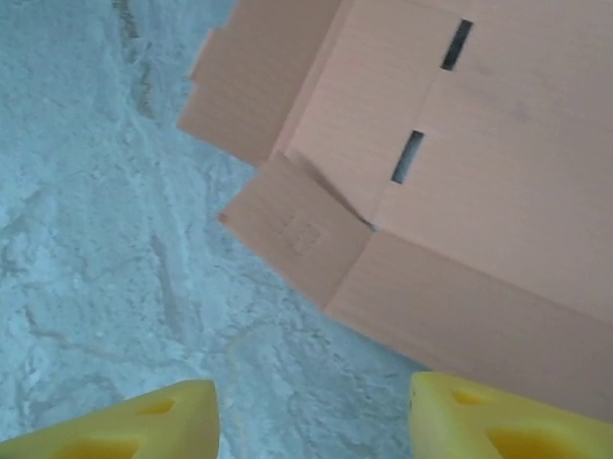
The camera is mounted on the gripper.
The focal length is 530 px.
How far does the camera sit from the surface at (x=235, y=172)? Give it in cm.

Somewhere near 21.2 centimetres.

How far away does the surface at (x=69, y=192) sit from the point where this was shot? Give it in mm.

I'd estimate 232 millimetres.

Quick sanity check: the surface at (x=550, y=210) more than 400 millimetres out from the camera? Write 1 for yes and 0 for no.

0

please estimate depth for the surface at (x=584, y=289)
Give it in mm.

Depth: 158 millimetres.

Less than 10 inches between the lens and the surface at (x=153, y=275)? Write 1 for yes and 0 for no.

1

